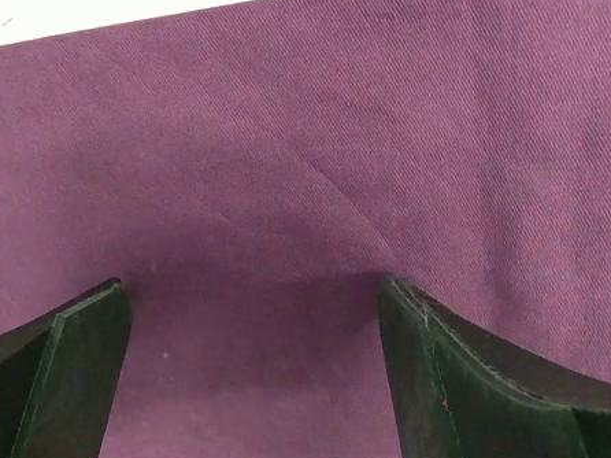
Give me the range from the camera to the spot at (x=584, y=95).
Answer: Estimated at 13.7 cm.
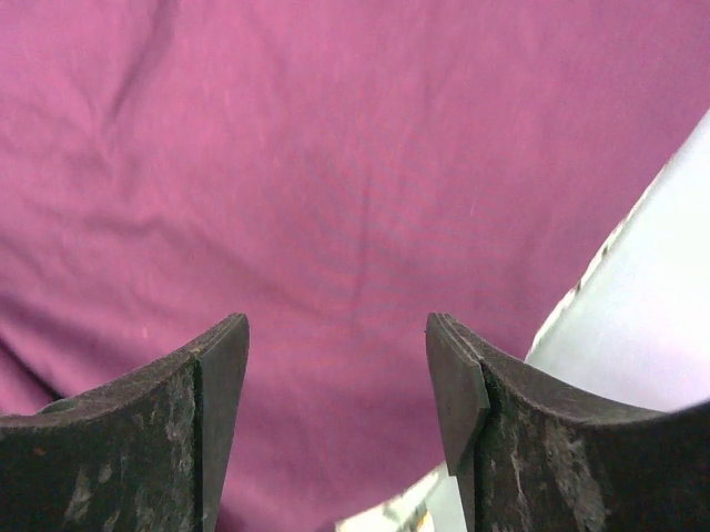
Give me the range from the camera to the spot at (x=389, y=349).
Answer: Estimated at 26.7 cm.
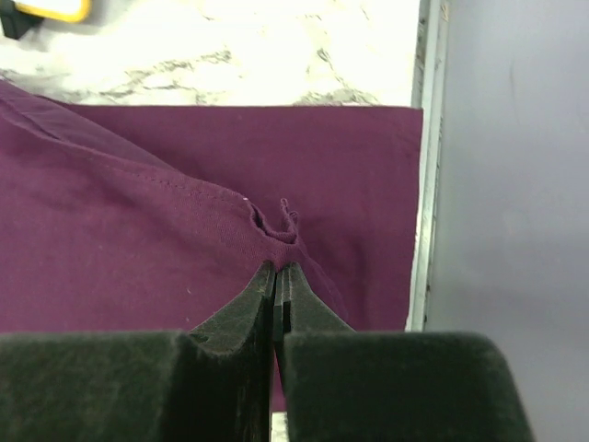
Give me the range from the camera to the spot at (x=392, y=194).
Answer: Estimated at 32.4 cm.
